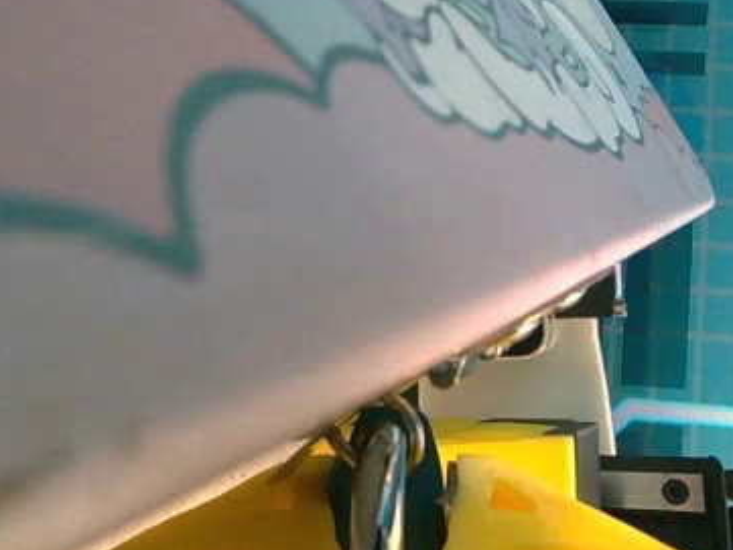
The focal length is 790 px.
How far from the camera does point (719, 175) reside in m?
0.647

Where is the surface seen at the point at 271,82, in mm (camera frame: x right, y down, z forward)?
(-7, -15, 61)

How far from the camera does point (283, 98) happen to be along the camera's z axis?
6.2 centimetres

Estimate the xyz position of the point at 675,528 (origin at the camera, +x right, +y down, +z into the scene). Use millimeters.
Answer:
(71, 58, 184)

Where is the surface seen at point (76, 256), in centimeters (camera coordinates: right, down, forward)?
(-1.6, -0.1, 4.4)

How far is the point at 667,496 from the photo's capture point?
0.611ft

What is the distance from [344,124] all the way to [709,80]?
0.668 metres

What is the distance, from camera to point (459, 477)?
3.36 inches

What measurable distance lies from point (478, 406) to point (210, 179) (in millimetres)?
160

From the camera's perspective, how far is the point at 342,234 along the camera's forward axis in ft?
0.201

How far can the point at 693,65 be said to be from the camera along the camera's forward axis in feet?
2.133

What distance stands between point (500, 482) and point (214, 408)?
46mm

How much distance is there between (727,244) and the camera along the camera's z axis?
64.6cm

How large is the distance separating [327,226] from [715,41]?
2.248 feet

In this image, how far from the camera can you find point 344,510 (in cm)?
8.0

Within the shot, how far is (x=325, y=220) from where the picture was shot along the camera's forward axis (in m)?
0.060
